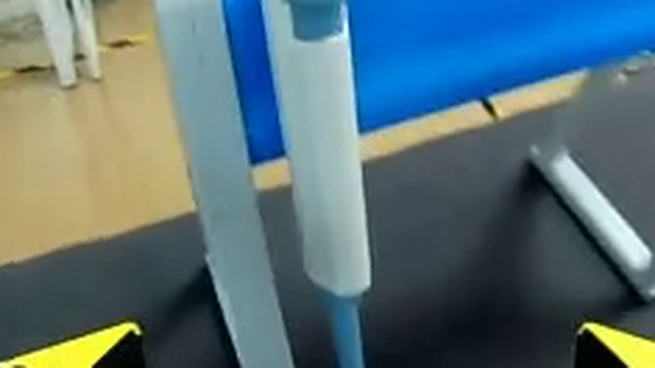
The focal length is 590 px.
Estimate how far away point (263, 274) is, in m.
0.228
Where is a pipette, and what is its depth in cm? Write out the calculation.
Location: (319, 129)
Opposite edges: (282, 139), (357, 133)
Apparent size = sqrt((357 - 282)^2 + (139 - 133)^2) = 75 px
Actual size: about 2.4 cm
Distance from the camera = focal length * actual size / apparent size = 590 * 2.4 / 75 = 18.9 cm
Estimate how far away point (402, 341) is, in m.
0.376
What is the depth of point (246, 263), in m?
0.222
